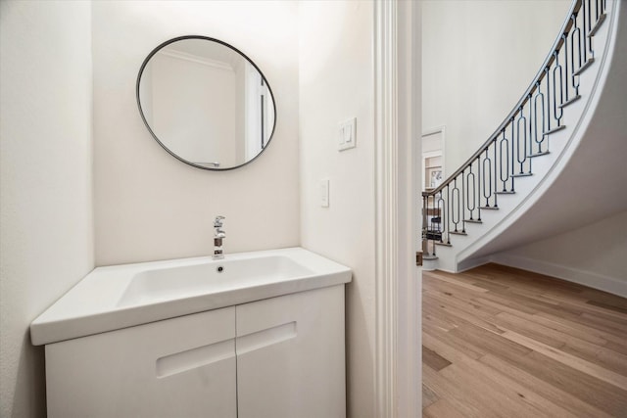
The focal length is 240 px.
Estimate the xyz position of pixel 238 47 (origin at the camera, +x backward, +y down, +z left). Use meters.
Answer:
(-1.31, -0.87, 0.40)

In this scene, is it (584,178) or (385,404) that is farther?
(584,178)

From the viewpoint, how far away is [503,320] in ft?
6.65

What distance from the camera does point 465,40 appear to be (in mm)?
4305

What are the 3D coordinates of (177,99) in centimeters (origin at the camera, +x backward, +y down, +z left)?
(-121, -54, 67)

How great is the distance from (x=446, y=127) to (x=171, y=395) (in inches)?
208

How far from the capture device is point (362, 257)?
0.93 metres

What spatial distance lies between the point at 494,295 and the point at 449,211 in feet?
6.25

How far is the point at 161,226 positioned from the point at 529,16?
5.48 metres

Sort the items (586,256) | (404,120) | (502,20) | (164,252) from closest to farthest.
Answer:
(404,120)
(164,252)
(586,256)
(502,20)

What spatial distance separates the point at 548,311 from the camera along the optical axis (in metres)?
2.17

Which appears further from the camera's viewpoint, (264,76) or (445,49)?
(445,49)

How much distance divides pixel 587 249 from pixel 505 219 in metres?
1.06

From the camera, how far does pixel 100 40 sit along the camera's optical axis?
1068 mm

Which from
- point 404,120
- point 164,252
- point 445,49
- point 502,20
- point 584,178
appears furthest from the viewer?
point 445,49

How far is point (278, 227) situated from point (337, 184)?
510mm

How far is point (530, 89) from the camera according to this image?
2672 mm

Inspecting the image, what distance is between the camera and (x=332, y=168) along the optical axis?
1.12 meters

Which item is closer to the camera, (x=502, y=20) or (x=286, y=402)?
(x=286, y=402)

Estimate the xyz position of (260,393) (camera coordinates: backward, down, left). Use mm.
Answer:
(-829, 624, 181)

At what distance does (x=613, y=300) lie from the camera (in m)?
2.41

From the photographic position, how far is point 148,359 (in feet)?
2.27

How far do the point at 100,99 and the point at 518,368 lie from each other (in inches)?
102
